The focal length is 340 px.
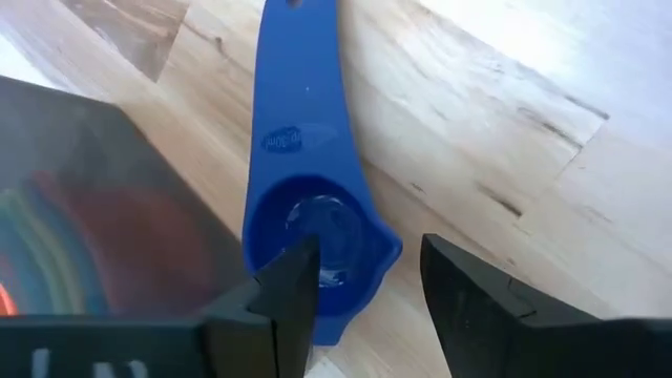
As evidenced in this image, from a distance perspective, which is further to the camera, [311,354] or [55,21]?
[55,21]

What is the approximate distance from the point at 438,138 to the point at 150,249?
11.3 cm

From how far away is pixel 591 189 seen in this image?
10.2 cm

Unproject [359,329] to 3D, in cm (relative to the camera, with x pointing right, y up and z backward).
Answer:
(0.8, -5.6, -13.8)

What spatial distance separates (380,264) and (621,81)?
0.296ft

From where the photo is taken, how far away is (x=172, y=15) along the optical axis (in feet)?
0.519

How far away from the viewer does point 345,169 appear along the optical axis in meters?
0.118

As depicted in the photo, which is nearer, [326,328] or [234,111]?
[326,328]

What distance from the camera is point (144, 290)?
11.2cm

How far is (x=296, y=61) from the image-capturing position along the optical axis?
12.3 cm

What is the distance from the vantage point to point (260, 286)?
6.9cm

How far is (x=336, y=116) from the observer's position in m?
0.119

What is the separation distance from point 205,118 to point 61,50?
0.115m

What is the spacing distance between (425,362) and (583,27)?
12.3 cm

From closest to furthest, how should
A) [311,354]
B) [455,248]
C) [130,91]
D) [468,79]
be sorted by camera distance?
[455,248] → [468,79] → [311,354] → [130,91]

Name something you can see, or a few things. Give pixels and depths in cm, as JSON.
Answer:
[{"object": "blue measuring cup", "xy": [306, 200], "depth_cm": 13.4}]

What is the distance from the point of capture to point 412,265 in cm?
12.6

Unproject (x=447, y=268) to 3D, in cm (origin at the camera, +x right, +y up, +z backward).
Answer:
(2.7, -1.9, -8.5)
